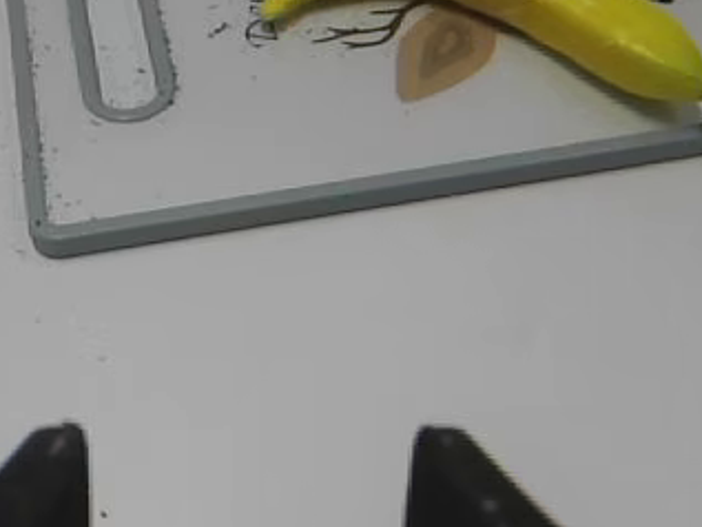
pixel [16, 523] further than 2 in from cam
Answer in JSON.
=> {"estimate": true}
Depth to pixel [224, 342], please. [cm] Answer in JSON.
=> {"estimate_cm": 38.7}
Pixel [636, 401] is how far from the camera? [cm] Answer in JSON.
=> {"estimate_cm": 38.1}
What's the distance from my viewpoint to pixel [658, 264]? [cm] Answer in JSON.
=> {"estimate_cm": 41.5}
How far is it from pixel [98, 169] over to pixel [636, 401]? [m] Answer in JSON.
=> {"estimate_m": 0.217}
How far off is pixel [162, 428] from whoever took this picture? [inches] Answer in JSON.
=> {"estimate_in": 14.4}
